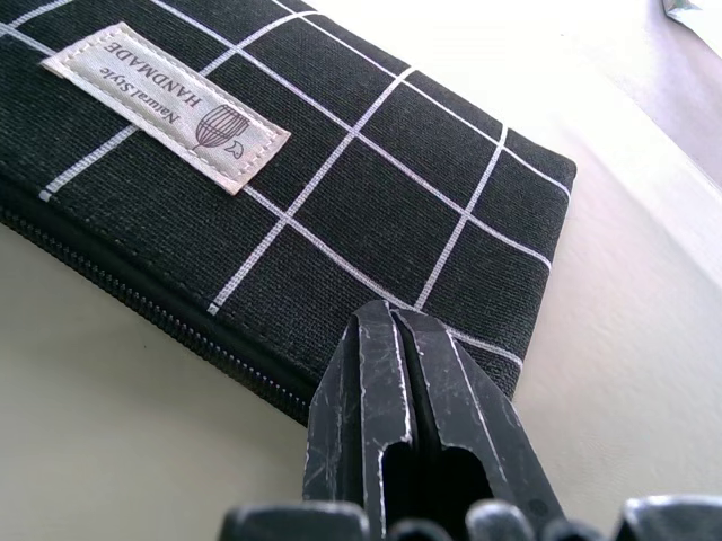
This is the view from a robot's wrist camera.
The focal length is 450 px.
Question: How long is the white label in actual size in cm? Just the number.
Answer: 5.4

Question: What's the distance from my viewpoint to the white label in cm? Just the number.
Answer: 10.9

